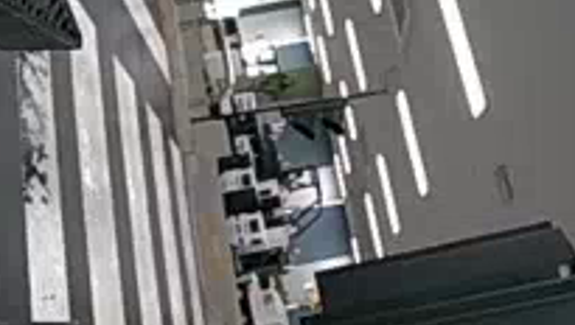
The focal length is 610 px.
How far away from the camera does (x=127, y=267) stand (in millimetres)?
3989

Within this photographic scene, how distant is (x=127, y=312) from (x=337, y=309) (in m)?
2.537

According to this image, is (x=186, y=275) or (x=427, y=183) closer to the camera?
(x=186, y=275)

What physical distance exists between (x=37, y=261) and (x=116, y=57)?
8.144 feet

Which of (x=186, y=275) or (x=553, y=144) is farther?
(x=186, y=275)

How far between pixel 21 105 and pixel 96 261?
3.429 ft

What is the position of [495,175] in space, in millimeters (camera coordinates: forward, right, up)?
(4633, 1583, -98)

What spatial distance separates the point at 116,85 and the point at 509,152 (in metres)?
2.910

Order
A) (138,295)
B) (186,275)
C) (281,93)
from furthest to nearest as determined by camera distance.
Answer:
(281,93) > (186,275) > (138,295)

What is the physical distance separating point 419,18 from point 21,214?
4.480 m

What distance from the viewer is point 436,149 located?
20.413 ft

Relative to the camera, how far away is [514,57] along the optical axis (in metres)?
3.875

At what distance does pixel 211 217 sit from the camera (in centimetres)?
759.4

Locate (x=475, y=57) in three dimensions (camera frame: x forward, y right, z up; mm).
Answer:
(4635, 1426, 797)

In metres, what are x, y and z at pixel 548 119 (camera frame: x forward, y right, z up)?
(3.554, 1.525, 0.253)

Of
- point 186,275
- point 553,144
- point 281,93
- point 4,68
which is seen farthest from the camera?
point 281,93

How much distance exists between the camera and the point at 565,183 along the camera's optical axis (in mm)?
3469

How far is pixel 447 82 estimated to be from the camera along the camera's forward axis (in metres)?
5.462

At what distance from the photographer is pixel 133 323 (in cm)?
390.2

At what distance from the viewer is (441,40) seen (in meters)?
5.374

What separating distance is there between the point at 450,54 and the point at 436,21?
434 mm

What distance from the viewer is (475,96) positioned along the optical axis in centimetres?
469.0
